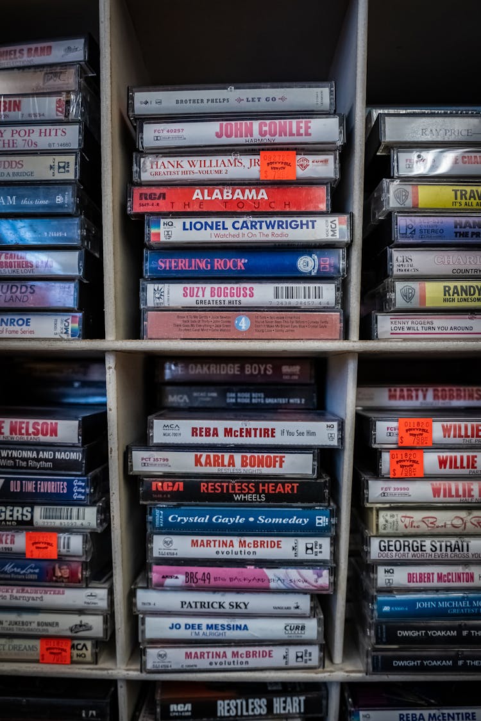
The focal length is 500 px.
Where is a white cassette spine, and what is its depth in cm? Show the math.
Position in the image: (247, 432)
Edges: (152, 431), (337, 432)
Size in the image = √((337 − 152)² + (432 − 431)²) = 185 px
Actual size ≈ 10.2 cm
Depth = focal length × actual size ÷ size in the image = 500 × 10.2 ÷ 185 = 27.6 cm
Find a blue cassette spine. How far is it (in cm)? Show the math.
Position in the image: (245, 264)
Edges: (144, 265), (343, 263)
Size in the image = √((343 − 144)² + (265 − 263)²) = 199 px
Actual size ≈ 10.9 cm
Depth = focal length × actual size ÷ size in the image = 500 × 10.9 ÷ 199 = 27.4 cm
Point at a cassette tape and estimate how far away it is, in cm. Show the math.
Position in the image: (231, 98)
Edges: (128, 101), (333, 95)
Size in the image = √((333 − 128)² + (101 − 95)²) = 205 px
Actual size ≈ 11.1 cm
Depth = focal length × actual size ÷ size in the image = 500 × 11.1 ÷ 205 = 27.1 cm
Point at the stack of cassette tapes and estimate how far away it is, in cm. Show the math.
Position in the image: (235, 518)
Edges: (229, 669), (242, 362)
Size in the image = √((242 − 229)² + (669 − 362)²) = 307 px
Actual size ≈ 17.1 cm
Depth = focal length × actual size ÷ size in the image = 500 × 17.1 ÷ 307 = 27.9 cm
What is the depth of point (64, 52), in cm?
27.0
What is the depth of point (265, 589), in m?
0.28
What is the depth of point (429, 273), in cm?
26.5
